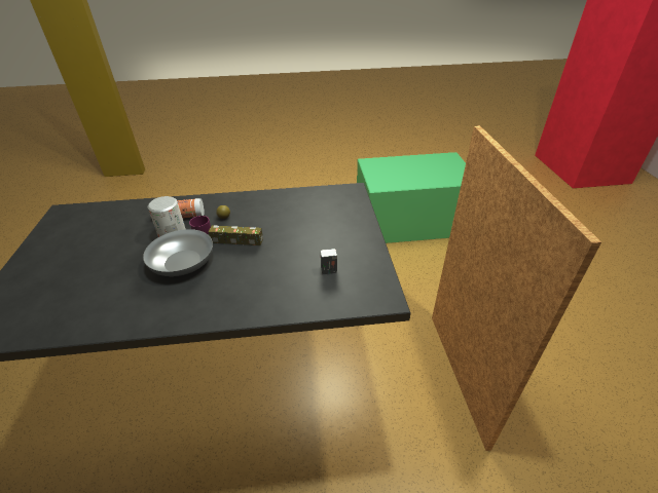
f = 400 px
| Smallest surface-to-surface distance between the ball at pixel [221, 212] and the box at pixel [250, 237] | 7.3 centimetres |
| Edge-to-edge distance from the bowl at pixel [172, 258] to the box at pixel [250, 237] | 1.1 centimetres |
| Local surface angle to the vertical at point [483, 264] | 0 deg |
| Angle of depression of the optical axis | 39 deg |
